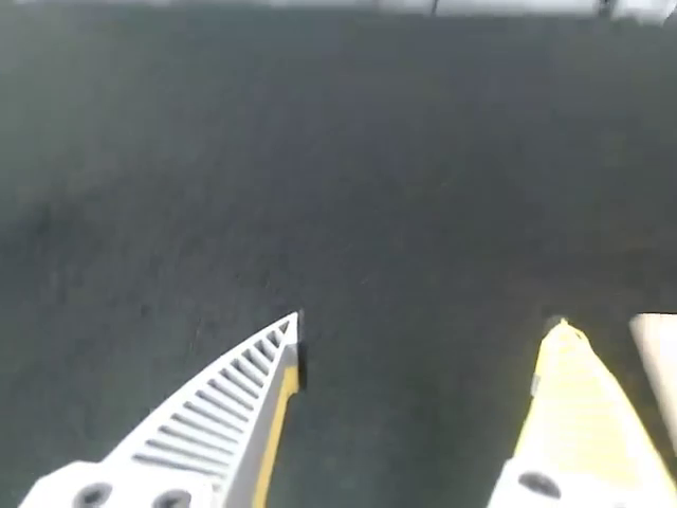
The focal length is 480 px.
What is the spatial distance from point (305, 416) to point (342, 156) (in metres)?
0.16

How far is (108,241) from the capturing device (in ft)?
0.86

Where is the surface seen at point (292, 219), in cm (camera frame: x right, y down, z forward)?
(-2.0, -1.6, 26.9)

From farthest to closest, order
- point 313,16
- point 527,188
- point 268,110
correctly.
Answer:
point 313,16, point 268,110, point 527,188

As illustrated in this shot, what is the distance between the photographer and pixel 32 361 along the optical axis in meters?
0.22

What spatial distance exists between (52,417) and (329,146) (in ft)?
0.67

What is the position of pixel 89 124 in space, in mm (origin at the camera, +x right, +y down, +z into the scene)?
(-159, -82, 323)

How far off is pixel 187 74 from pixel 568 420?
0.34 m

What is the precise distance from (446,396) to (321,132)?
0.594 ft

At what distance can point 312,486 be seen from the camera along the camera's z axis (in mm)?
189

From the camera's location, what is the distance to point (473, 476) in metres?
0.19

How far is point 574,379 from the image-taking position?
0.10 m

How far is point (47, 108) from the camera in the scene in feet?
1.10

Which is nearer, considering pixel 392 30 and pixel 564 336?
pixel 564 336

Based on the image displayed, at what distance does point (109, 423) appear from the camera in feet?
0.67

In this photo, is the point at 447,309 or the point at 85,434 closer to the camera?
the point at 85,434

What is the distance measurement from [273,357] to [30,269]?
7.95 inches

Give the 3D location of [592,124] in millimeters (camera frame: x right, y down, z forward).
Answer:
(170, -79, 309)

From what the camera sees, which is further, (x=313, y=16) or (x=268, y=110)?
(x=313, y=16)

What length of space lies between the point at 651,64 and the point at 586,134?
10.0 centimetres

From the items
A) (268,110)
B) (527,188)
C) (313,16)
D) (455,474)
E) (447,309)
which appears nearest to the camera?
(455,474)

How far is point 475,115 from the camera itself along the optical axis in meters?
0.32

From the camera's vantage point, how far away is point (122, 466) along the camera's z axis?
76mm
